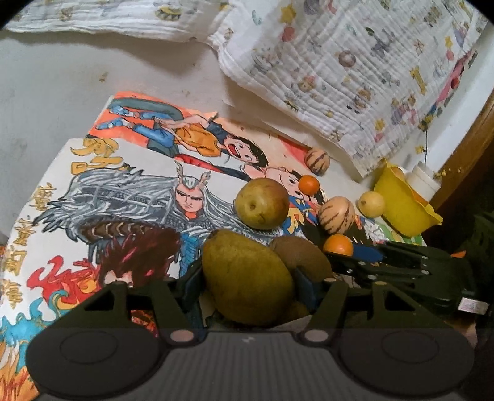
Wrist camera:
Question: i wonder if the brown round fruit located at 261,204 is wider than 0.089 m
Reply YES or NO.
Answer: NO.

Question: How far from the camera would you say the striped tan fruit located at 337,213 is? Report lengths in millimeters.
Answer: 285 mm.

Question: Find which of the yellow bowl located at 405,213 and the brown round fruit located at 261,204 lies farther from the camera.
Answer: The yellow bowl.

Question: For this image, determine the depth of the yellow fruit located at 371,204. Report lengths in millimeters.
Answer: 403 mm.

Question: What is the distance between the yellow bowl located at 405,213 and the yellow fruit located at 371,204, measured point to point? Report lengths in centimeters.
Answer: 10.9 cm.

